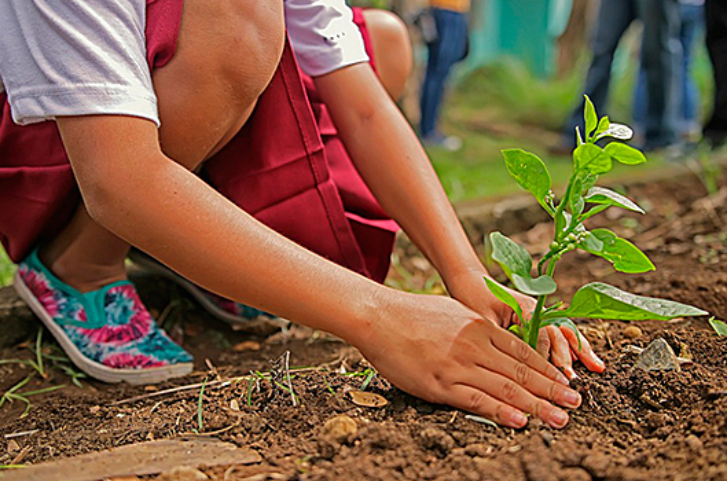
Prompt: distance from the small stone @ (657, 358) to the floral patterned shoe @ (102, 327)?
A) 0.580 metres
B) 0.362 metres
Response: A

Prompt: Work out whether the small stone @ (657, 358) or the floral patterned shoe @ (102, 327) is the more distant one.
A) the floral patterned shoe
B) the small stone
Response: A

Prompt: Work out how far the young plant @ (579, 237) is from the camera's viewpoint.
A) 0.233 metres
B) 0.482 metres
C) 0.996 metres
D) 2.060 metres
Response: C

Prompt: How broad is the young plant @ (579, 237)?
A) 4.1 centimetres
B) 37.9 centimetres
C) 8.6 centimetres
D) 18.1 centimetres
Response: D

